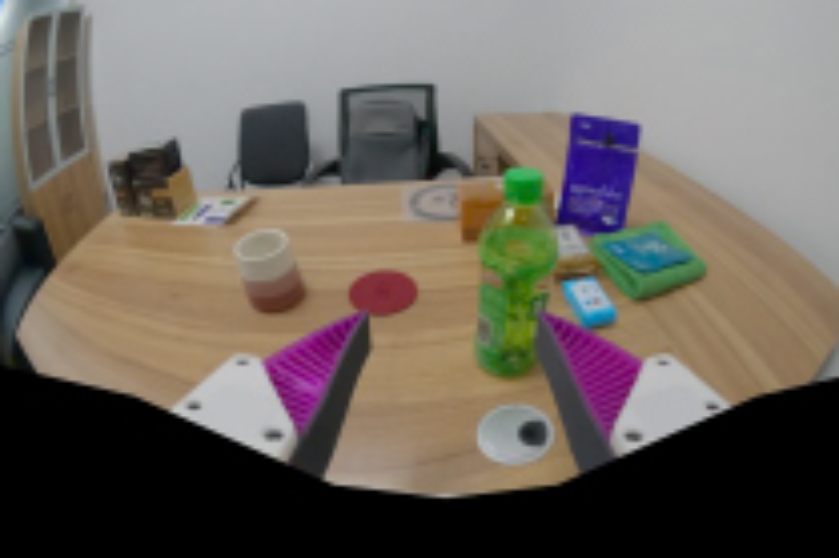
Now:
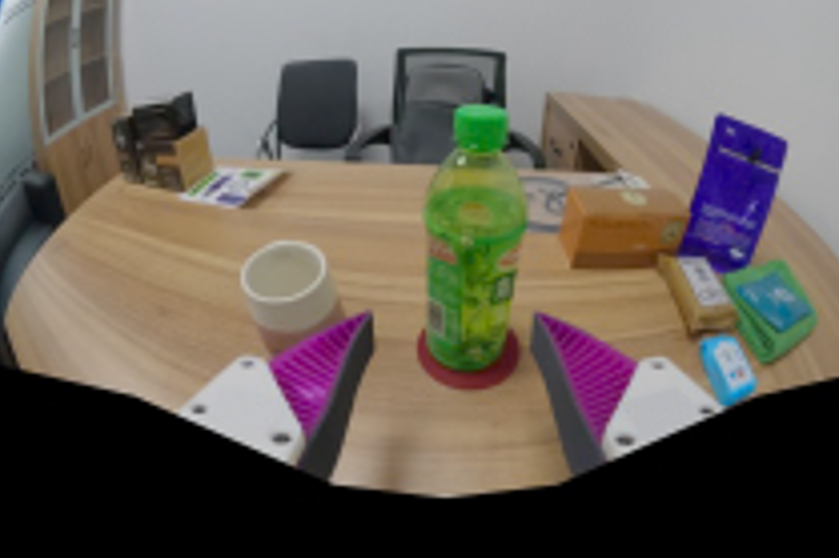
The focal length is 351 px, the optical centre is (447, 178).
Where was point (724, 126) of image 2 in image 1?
[580, 122]
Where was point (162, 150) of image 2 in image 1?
[156, 186]
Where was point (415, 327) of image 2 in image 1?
[349, 283]
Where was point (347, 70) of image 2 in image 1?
[297, 111]
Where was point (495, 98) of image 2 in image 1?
[428, 126]
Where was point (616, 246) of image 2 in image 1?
hidden
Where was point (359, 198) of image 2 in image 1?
[311, 211]
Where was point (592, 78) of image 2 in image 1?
[519, 97]
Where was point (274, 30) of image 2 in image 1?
[231, 78]
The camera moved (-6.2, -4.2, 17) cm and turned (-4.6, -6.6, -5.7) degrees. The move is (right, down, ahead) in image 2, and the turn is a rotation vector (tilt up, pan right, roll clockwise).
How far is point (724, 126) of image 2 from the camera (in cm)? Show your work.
Same point in image 1: (580, 122)
Lens distortion: too large to triangulate
Estimated depth ≈ 32.9 cm
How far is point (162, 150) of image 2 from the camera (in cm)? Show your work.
Same point in image 1: (156, 186)
Lens distortion: too large to triangulate
Estimated depth ≈ 46.1 cm
